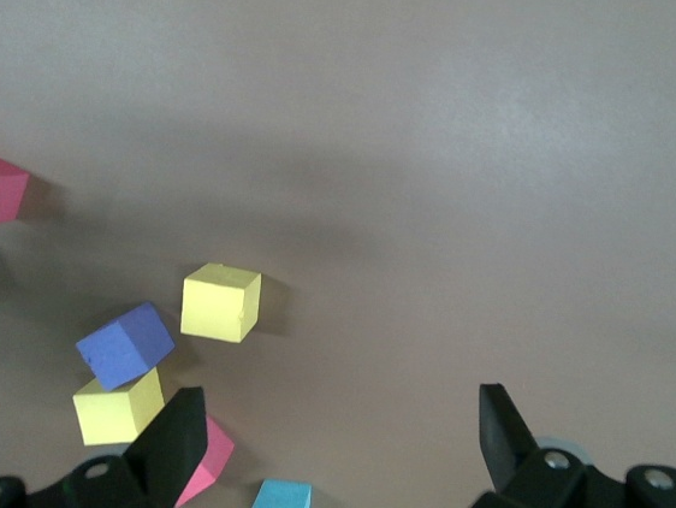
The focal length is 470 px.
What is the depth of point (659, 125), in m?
0.458
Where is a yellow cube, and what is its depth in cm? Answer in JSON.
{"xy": [220, 294], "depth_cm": 46.3}
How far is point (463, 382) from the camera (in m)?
0.522
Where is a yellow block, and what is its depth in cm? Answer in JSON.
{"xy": [113, 417], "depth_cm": 49.9}
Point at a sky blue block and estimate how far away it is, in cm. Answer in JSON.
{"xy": [126, 346], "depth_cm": 48.3}
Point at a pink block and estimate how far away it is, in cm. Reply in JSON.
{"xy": [6, 179], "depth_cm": 49.3}
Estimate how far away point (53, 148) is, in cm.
51.2
